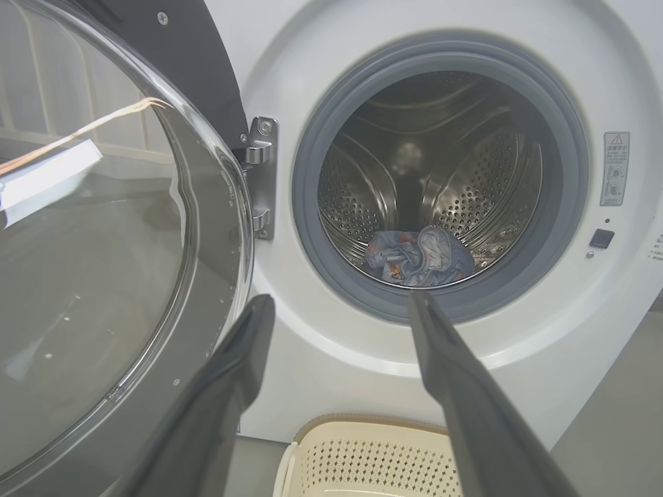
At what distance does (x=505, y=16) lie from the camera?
10.79 inches

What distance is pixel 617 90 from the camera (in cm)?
28.9

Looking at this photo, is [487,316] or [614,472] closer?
[487,316]

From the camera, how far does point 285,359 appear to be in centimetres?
46.6

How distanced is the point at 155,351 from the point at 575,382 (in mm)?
502

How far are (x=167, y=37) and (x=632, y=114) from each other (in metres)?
0.402

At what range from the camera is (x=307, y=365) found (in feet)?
1.532

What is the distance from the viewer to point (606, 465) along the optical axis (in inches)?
22.65

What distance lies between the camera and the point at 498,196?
2.052 feet

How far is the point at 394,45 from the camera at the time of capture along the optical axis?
0.978 feet

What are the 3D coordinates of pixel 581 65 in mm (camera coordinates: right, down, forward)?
(229, -168, 284)

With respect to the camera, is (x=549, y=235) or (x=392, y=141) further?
(x=392, y=141)

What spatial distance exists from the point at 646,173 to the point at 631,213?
4.5cm

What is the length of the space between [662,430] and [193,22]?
3.472 feet

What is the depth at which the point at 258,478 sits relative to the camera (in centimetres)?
52.2

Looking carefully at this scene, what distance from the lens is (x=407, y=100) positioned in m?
0.572

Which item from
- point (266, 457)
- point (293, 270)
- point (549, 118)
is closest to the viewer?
point (549, 118)

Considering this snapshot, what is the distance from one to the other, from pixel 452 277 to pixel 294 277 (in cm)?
23.1

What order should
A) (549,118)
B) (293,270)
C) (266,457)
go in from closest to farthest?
(549,118)
(293,270)
(266,457)

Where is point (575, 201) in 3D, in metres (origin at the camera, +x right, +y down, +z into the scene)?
(0.261, -0.050, 0.340)

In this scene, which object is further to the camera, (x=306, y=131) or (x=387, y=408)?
(x=387, y=408)

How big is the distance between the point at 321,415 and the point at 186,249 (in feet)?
1.078

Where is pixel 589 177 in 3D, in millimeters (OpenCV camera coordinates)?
(270, -74, 330)
